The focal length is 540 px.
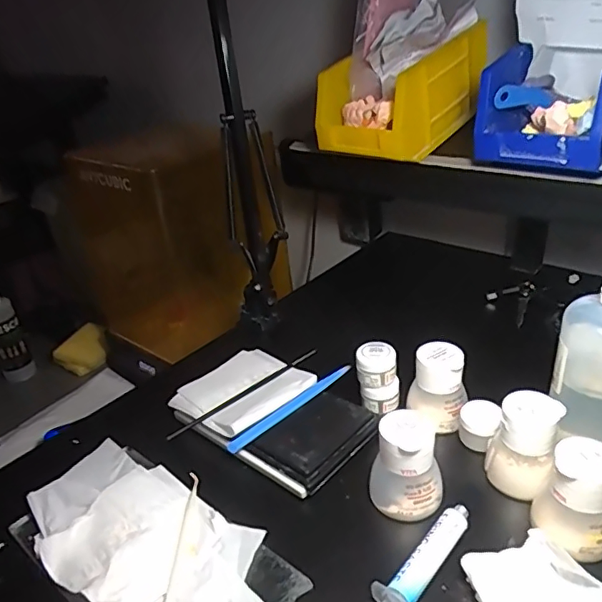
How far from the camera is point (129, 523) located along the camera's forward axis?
0.361 meters

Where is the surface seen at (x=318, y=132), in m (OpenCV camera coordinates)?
(0.018, -0.169, 0.537)

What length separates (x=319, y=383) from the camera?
473 millimetres

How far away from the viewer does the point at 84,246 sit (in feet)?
3.484

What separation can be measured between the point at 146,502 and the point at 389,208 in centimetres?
55.2

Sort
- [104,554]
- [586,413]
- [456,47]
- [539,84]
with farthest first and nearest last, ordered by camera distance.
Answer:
1. [456,47]
2. [539,84]
3. [586,413]
4. [104,554]

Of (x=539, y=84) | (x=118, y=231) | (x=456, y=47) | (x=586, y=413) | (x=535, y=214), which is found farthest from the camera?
(x=118, y=231)

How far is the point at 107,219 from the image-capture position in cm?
101.0

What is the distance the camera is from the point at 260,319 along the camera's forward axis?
0.621 metres

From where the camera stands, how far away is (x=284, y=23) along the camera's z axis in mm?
706

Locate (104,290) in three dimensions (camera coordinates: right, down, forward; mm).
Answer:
(-435, -23, 1183)

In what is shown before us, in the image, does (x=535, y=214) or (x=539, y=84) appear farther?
(x=535, y=214)

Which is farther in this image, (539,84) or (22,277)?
(22,277)

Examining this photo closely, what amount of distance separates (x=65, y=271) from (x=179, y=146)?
566 mm

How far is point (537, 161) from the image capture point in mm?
428

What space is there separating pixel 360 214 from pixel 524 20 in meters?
0.357

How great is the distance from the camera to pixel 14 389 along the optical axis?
3.029ft

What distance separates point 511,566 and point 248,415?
8.46 inches

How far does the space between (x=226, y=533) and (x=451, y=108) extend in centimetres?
43.7

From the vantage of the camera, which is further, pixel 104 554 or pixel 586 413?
pixel 586 413

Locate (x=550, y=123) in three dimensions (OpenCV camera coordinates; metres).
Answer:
(0.188, -0.134, 0.405)

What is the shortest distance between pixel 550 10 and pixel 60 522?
22.05 inches

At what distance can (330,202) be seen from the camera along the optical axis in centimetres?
84.5
